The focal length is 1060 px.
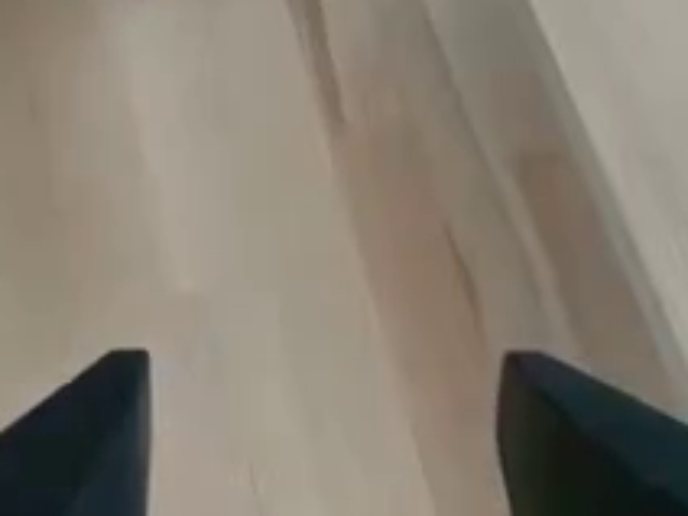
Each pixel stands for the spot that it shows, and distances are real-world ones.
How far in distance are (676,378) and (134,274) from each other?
0.239 m

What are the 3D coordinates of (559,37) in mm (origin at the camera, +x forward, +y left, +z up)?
(408, -80, 84)

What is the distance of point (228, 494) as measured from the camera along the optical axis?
44.2cm

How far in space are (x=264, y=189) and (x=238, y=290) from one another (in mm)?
57

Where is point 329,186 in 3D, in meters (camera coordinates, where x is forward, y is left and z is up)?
(0.525, 0.009, 0.036)

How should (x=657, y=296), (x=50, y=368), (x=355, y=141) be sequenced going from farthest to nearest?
(x=355, y=141) > (x=50, y=368) > (x=657, y=296)

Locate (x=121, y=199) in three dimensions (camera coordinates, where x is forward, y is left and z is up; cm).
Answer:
(49.3, 10.7, 2.8)

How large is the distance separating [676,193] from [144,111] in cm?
26.0

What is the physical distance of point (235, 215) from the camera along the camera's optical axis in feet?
1.654

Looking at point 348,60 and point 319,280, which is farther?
point 348,60

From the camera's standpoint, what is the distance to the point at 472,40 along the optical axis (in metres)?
0.591

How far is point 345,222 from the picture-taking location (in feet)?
1.698

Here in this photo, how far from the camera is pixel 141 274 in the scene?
47.8 centimetres

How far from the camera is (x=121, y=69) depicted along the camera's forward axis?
0.526 m

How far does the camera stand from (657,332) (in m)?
0.366

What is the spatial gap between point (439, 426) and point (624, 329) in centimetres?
11.3

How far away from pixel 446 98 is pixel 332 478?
22.0cm

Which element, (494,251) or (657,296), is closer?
(657,296)

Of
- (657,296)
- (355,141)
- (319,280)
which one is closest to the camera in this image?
(657,296)

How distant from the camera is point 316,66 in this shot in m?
0.557

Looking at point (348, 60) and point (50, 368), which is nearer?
point (50, 368)

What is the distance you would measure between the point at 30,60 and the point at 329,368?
0.216 meters

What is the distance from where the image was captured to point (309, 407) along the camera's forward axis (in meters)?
0.470
